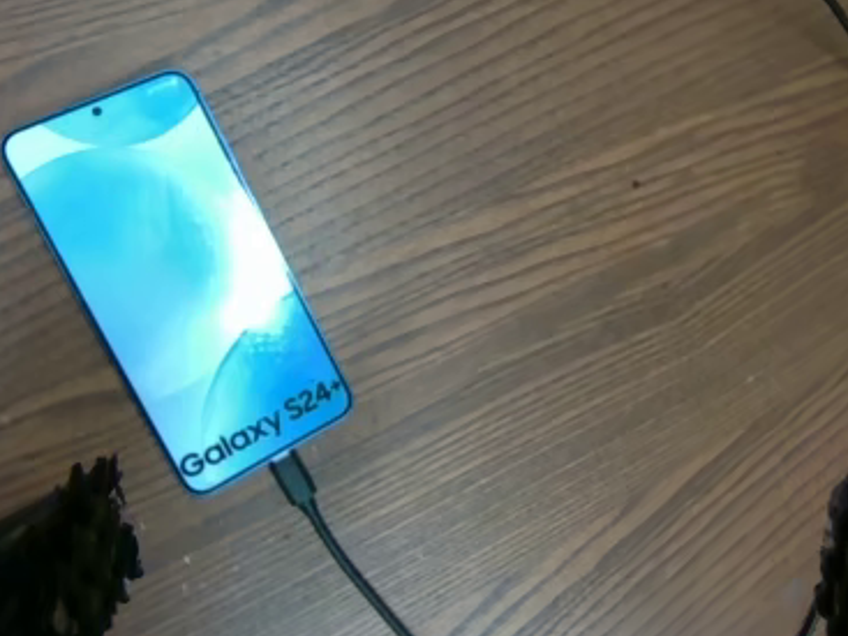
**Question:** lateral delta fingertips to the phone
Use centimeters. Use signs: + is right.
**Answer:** -12.5

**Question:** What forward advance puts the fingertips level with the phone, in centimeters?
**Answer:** 19.6

